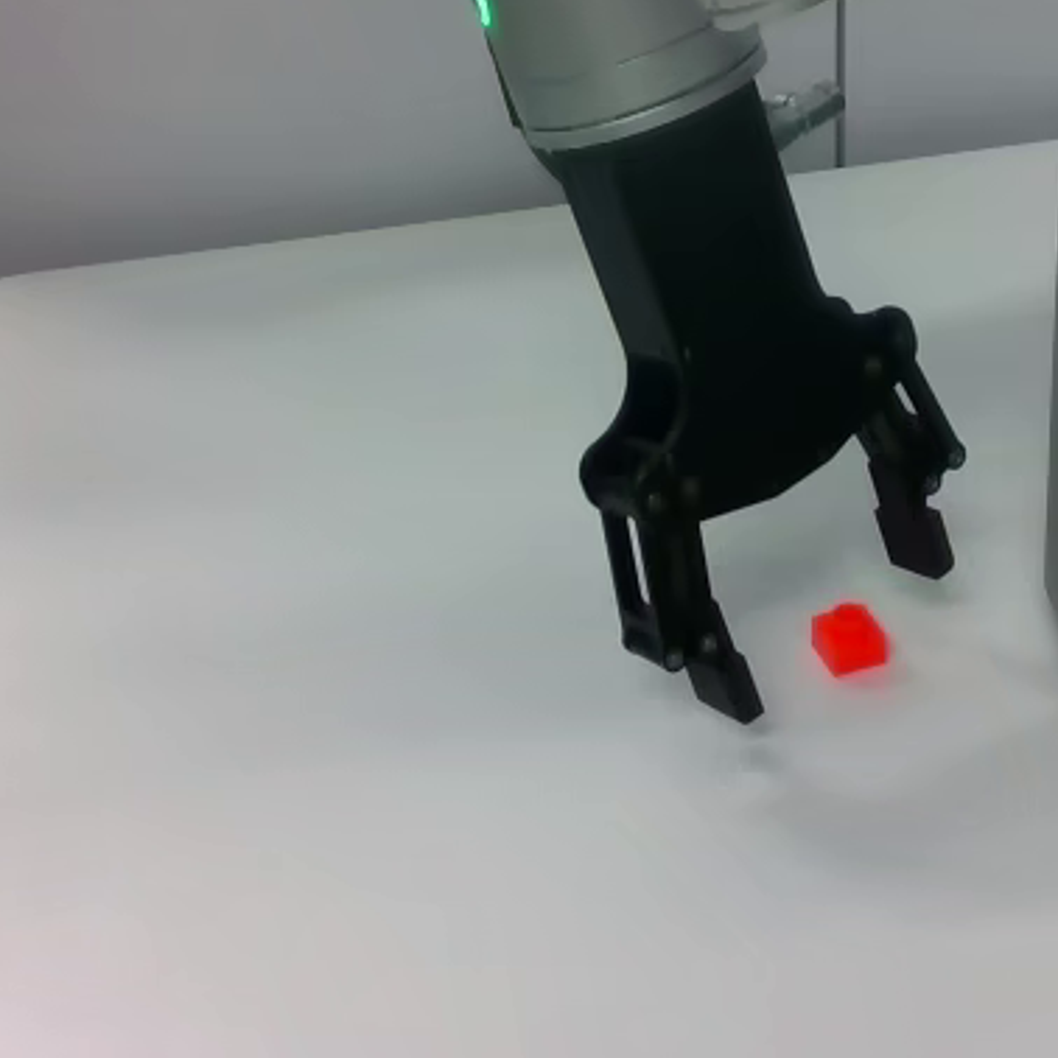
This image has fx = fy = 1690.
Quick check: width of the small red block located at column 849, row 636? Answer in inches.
0.7 inches

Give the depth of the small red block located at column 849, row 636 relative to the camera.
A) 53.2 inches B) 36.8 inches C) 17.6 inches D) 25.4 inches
C)

